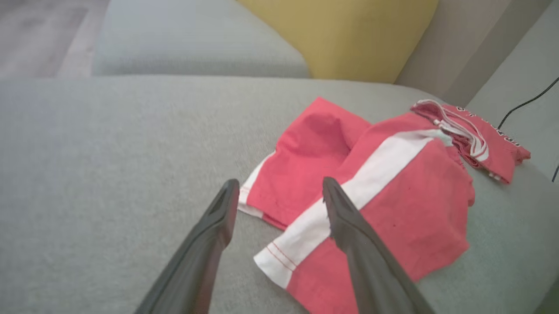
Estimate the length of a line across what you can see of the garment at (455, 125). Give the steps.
Actual size ≈ 18.8 cm
Edges: (419, 100), (514, 167)
Size in pixels = sqrt((514 - 419)^2 + (167 - 100)^2) = 116 px
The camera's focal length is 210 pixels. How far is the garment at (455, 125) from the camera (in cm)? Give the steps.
Depth = focal length * actual size / size in pixels = 210 * 18.8 / 116 = 34.0 cm
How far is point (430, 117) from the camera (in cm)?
37.9
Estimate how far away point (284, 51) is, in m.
0.635
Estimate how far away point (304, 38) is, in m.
0.718
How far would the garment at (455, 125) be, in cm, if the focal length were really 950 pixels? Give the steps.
Depth = focal length * actual size / size in pixels = 950 * 18.8 / 116 = 154.0 cm
